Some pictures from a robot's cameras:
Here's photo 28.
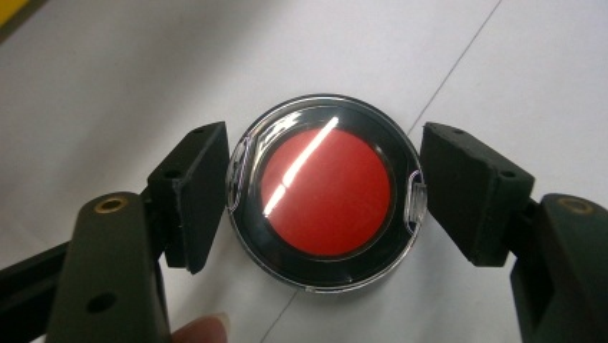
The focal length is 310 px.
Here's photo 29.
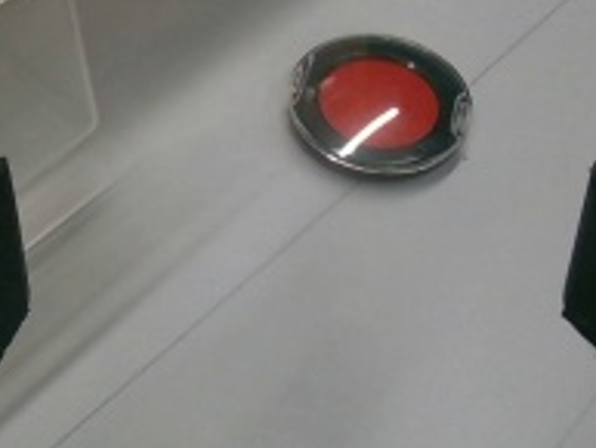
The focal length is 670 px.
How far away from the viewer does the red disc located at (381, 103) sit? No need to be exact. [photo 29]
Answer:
The camera is 230 mm from the red disc located at (381, 103).
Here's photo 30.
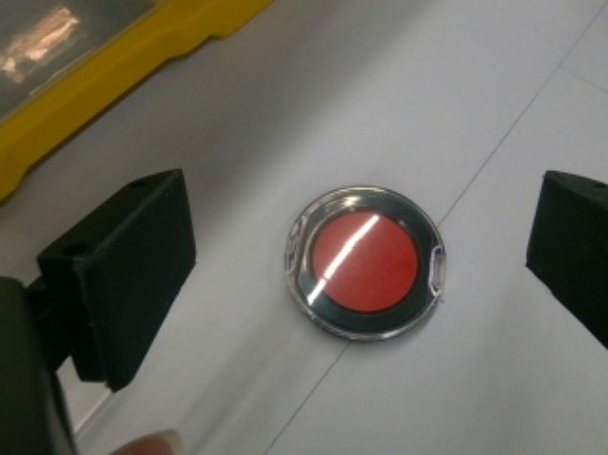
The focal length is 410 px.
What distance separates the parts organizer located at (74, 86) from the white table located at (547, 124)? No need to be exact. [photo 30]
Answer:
About 210 mm apart.
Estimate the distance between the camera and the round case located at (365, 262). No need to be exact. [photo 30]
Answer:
Somewhere near 157 mm.
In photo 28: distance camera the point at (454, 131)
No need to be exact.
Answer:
I'd say 97 mm.
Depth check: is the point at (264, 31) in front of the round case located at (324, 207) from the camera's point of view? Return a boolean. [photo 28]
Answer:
false
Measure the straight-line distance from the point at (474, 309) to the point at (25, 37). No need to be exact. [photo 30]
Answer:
Around 240 mm, point to point.
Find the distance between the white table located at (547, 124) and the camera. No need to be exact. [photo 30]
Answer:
It's roughly 189 mm from the lens.
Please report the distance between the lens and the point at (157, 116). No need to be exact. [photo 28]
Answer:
Roughly 116 mm.
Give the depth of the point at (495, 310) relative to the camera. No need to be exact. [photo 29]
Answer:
Close to 199 mm.
